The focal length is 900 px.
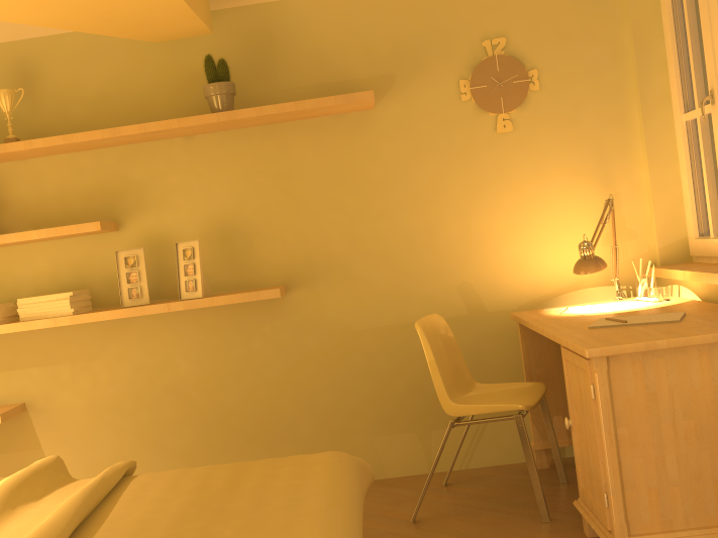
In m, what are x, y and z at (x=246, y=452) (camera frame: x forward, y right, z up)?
(4.25, -0.54, -0.88)

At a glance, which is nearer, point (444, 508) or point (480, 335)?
point (444, 508)

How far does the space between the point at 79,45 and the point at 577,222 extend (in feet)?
8.15

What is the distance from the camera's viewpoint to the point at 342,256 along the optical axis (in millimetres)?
4222

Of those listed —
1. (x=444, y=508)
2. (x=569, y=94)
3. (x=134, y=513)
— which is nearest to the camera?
(x=134, y=513)

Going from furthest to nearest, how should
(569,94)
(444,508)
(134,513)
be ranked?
(569,94) → (444,508) → (134,513)

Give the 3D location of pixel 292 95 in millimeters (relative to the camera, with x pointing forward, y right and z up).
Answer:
(4203, -314, 815)

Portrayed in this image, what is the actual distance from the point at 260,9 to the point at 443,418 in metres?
2.11

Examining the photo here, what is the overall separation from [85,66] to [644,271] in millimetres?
2793

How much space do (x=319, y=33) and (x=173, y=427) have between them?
1991 mm

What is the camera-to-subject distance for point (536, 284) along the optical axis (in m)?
4.22

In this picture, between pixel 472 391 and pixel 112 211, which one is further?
pixel 112 211

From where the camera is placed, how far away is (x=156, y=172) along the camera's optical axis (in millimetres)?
4215

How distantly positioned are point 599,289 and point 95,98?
2.53 m

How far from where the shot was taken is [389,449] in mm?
4248

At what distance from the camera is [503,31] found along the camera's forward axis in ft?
13.7

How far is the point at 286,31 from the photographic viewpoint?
419 cm

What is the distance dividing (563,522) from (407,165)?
1746 millimetres

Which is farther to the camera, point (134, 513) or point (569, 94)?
point (569, 94)

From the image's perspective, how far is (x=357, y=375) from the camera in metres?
4.24

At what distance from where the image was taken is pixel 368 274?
166 inches

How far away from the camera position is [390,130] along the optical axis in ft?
13.8

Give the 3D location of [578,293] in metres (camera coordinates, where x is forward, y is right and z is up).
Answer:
(4.22, 1.02, -0.11)
